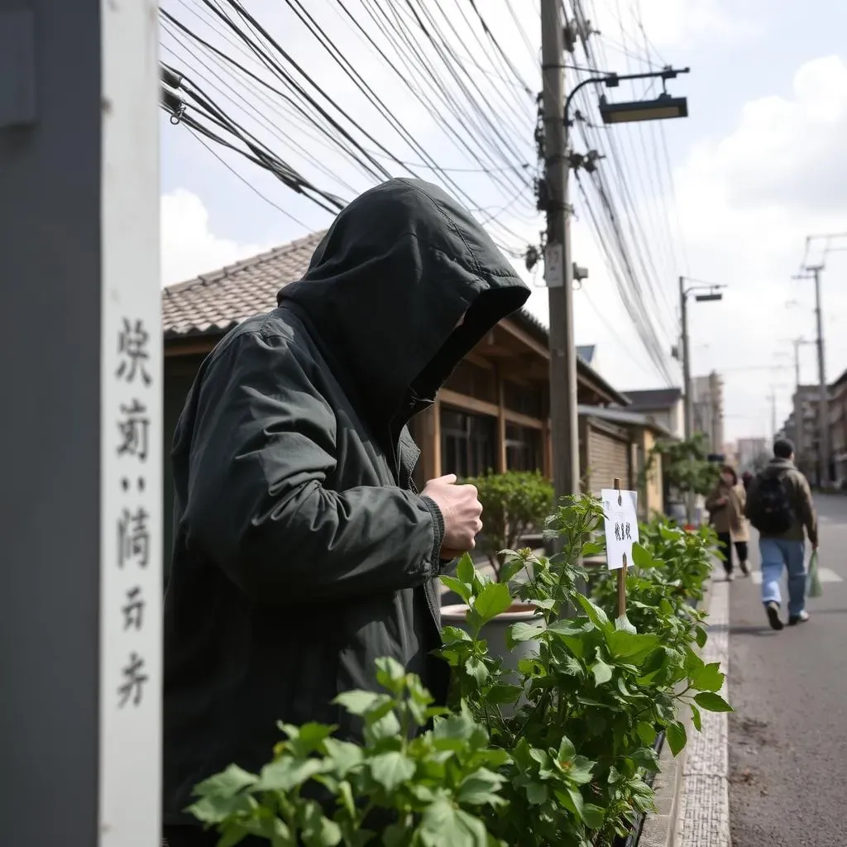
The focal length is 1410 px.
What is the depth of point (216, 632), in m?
2.565
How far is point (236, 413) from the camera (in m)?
2.477
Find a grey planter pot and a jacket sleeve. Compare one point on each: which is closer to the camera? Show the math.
Grey planter pot: pixel (500, 635), depth ≈ 400.6 cm
Jacket sleeve: pixel (290, 490), depth ≈ 244.7 cm
Compare the depths: 244.7 < 400.6
Closer: jacket sleeve
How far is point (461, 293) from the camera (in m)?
2.675
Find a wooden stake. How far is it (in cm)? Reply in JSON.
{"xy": [622, 570], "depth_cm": 334.7}
